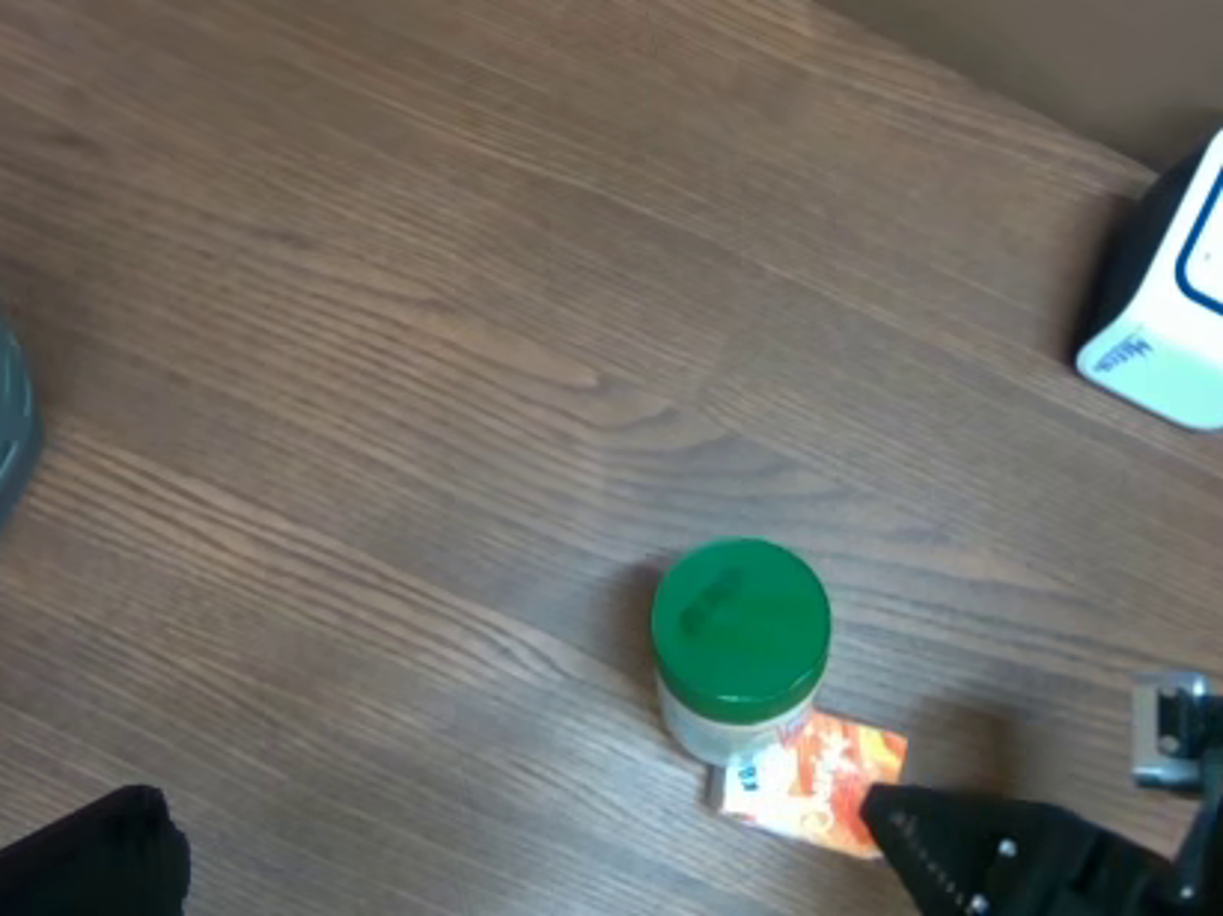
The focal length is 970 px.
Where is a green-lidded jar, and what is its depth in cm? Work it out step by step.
Pixel: (742, 605)
Endpoints: (740, 539), (740, 750)
Size in the image = 750 - 539 = 211 px
Real size ≈ 8.1 cm
Distance = focal length · real size / size in the image = 970 · 8.1 / 211 = 37.2 cm
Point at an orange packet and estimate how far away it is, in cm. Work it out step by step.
Pixel: (795, 786)
Endpoints: (790, 838), (824, 714)
Size in the image = √((824 - 790)² + (838 - 714)²) = 129 px
Real size ≈ 5.3 cm
Distance = focal length · real size / size in the image = 970 · 5.3 / 129 = 39.9 cm
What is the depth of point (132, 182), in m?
0.442
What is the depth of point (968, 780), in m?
0.444
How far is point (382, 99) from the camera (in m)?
0.474
